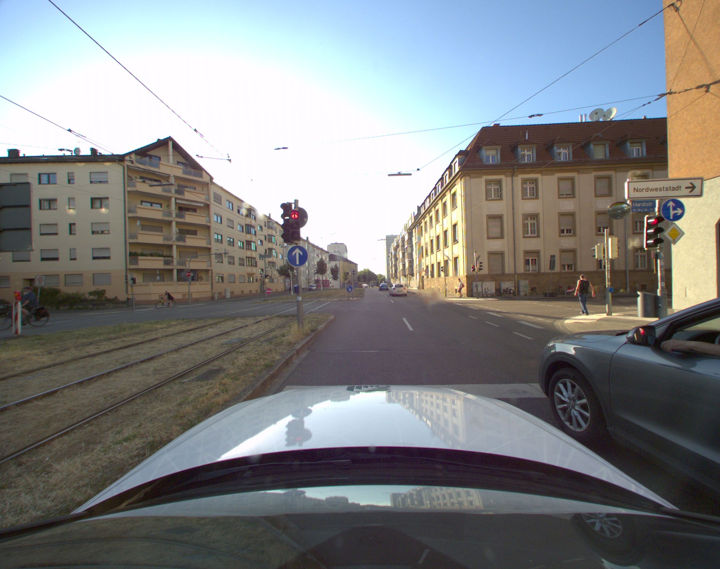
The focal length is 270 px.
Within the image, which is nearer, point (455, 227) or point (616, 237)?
point (616, 237)

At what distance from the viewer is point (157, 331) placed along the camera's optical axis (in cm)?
935

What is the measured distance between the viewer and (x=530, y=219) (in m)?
25.1

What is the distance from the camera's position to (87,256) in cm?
2957

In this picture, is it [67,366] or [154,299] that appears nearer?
[67,366]

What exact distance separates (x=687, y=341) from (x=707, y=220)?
921 centimetres

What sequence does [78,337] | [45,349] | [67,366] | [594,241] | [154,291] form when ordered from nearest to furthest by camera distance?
[67,366], [45,349], [78,337], [594,241], [154,291]

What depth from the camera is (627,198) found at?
280 inches

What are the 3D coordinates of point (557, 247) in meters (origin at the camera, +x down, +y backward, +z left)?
(-3.25, -24.75, -17.67)

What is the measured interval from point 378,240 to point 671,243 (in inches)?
1397

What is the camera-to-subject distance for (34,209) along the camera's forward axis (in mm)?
7203

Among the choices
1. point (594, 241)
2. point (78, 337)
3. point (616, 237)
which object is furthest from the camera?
point (594, 241)

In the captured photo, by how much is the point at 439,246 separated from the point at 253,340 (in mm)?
30917

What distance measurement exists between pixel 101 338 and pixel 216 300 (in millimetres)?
30208

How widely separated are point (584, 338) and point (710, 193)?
370 inches

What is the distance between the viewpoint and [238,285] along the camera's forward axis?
4283 centimetres

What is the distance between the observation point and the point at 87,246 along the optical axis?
2958cm

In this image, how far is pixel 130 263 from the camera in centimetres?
2883

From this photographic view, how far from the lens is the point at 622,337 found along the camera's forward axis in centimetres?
204

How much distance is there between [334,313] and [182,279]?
22881 mm

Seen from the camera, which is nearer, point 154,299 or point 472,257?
point 472,257

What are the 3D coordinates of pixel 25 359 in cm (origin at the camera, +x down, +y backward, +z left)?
(164, -583, 735)

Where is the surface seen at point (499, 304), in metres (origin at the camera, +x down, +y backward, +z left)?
(1.32, -16.68, -8.36)
